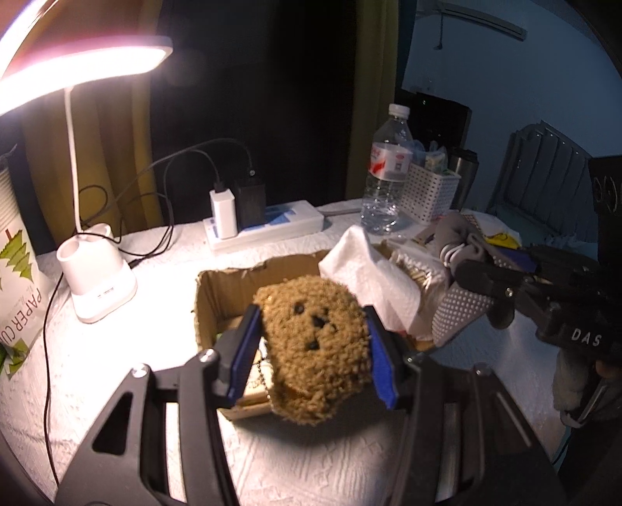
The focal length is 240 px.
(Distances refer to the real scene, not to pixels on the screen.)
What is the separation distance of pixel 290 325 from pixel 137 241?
34.4 cm

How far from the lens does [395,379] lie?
0.070 metres

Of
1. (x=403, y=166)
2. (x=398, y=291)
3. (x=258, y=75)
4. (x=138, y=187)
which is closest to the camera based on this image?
(x=398, y=291)

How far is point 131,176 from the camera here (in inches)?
14.38

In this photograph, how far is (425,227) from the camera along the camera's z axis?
44.6 cm

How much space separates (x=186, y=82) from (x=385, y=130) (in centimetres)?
54.7

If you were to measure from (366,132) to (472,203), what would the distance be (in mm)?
1496

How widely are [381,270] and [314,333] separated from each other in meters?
0.110

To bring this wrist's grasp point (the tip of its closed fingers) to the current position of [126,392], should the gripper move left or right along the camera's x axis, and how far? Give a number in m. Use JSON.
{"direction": "left", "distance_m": 0.060}

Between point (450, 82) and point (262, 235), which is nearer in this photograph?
point (262, 235)

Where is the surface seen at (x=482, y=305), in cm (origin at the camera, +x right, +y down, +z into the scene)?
(10.3, 3.2, 11.2)

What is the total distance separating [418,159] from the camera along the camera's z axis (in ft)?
1.372

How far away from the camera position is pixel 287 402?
3.45 inches

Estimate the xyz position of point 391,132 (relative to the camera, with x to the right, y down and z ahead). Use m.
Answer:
(0.124, -0.180, 0.314)

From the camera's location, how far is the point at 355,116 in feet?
2.709

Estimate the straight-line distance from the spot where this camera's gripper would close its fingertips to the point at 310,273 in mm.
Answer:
115

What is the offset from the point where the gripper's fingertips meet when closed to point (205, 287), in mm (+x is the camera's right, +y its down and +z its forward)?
(-95, -1, 72)

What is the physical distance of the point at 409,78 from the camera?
1.485 m

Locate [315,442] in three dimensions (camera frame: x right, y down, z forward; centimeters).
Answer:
(0.5, 15.6, 14.9)

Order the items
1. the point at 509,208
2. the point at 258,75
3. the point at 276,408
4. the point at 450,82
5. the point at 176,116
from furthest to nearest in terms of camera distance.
the point at 509,208, the point at 450,82, the point at 258,75, the point at 176,116, the point at 276,408

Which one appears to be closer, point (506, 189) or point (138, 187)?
point (138, 187)

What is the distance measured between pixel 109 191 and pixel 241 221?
305mm

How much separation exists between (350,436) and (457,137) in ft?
6.129

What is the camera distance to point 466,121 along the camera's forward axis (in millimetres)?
1263

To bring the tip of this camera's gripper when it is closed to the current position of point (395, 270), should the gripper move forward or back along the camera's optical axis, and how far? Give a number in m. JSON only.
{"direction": "forward", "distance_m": 0.065}

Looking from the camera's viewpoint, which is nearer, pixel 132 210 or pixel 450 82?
pixel 132 210

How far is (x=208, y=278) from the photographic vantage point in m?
0.203
